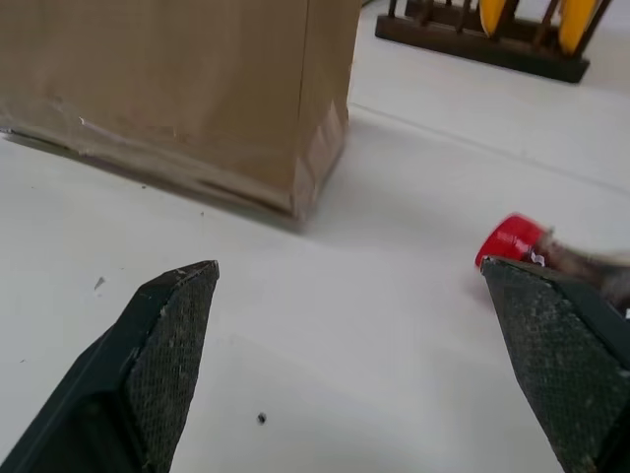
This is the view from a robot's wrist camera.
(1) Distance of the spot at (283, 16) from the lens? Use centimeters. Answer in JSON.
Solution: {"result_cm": 15}
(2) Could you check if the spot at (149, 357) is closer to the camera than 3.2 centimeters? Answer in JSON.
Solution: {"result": false}
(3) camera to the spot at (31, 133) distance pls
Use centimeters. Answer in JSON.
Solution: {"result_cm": 23}
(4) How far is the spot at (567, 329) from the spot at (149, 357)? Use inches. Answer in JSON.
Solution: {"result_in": 3}
